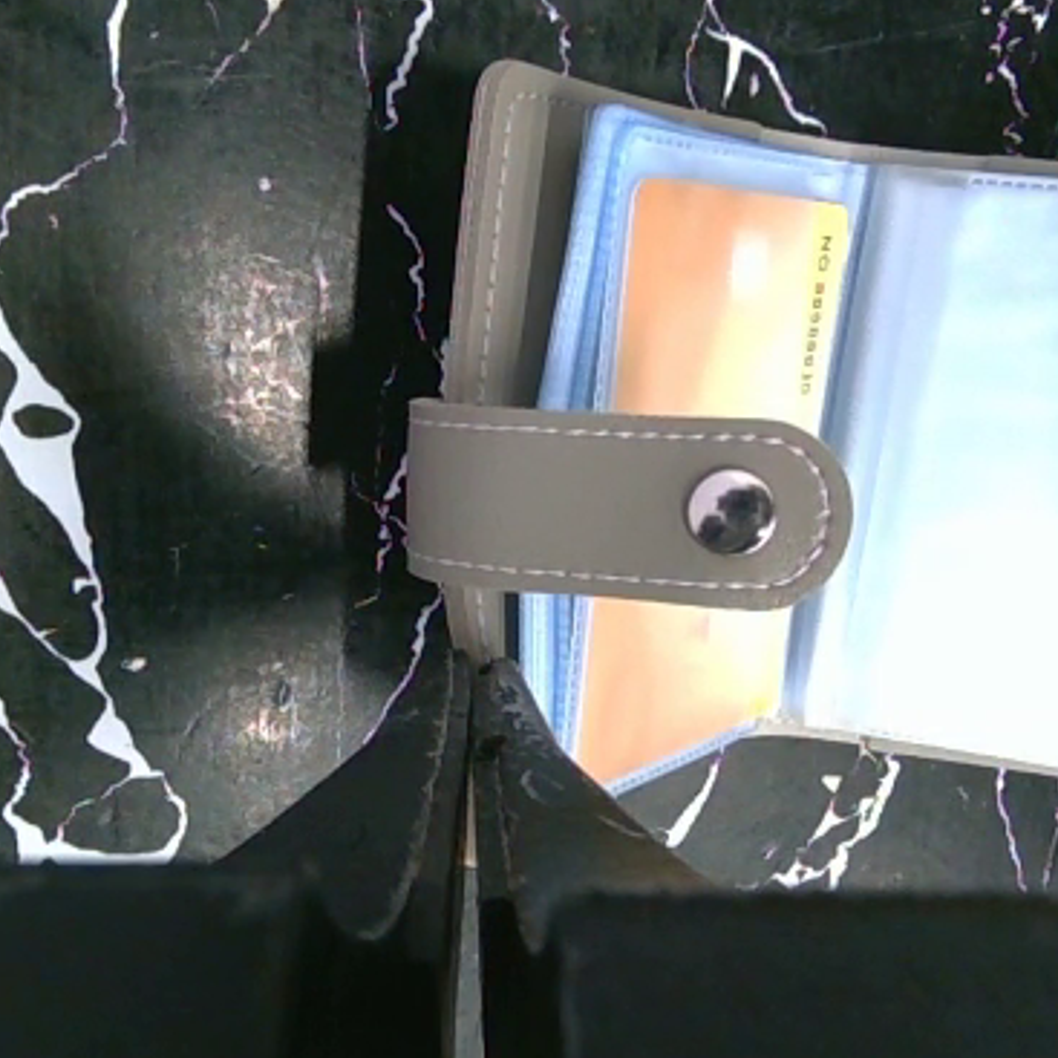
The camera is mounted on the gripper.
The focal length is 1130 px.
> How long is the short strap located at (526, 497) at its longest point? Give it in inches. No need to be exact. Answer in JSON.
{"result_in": 2}
